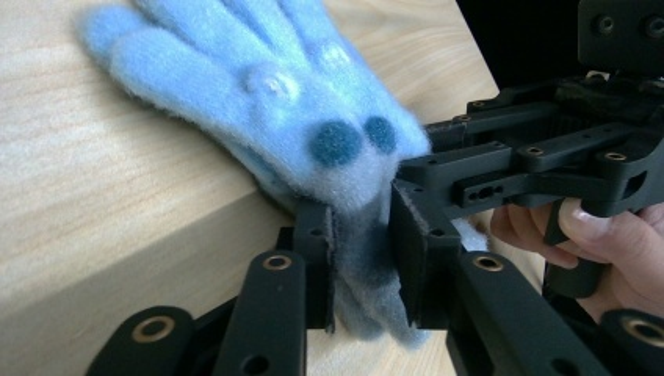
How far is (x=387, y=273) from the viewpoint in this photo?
0.092m

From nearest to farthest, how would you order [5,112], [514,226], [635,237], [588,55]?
[5,112] → [635,237] → [588,55] → [514,226]

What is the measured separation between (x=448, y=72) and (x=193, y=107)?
247 mm

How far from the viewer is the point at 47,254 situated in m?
0.066

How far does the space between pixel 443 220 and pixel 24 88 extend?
0.094 meters

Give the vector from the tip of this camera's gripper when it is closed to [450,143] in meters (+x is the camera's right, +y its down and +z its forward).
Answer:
(0.039, -0.026, 0.028)

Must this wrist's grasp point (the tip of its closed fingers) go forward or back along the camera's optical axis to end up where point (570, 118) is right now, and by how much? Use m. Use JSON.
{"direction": "forward", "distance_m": 0.034}

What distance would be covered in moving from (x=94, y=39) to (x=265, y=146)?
4.6 centimetres

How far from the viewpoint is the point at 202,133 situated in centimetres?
9.8

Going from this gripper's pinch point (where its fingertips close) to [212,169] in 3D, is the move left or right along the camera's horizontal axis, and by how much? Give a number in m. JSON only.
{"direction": "left", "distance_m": 0.044}

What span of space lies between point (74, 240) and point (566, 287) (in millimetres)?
213

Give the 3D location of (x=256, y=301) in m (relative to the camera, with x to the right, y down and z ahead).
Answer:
(-0.013, 0.019, 0.056)

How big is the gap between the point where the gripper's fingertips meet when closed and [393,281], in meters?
0.029

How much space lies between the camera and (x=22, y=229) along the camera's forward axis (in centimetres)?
6.4

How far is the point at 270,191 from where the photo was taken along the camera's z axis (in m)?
0.100

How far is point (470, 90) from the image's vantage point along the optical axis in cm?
30.1

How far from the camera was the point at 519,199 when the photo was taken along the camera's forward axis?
0.125 metres

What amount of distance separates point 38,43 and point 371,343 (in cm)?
12.7

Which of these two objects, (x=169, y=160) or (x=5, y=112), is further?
(x=169, y=160)

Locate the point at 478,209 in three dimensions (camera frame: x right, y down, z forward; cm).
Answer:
(4.6, 0.7, 10.6)

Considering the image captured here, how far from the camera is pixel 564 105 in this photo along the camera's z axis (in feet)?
0.503

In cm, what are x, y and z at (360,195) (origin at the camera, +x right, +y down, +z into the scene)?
(0.8, 0.2, 9.1)

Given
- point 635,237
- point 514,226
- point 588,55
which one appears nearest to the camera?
point 635,237

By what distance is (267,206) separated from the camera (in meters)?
0.100

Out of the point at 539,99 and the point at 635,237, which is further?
the point at 539,99

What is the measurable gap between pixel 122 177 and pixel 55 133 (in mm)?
16

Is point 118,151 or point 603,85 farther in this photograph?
point 603,85
